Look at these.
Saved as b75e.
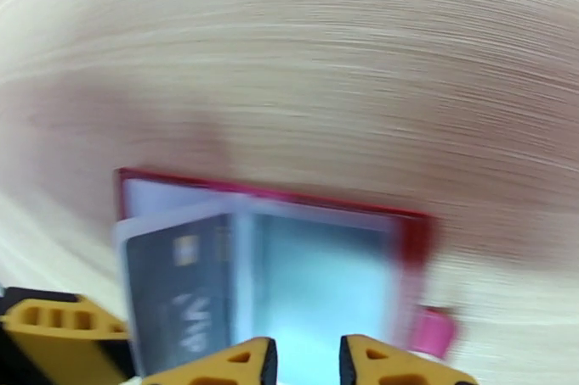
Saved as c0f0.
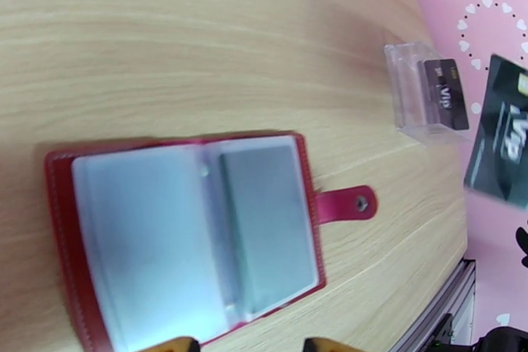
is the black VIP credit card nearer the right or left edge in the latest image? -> right
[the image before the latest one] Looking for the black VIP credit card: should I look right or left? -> left
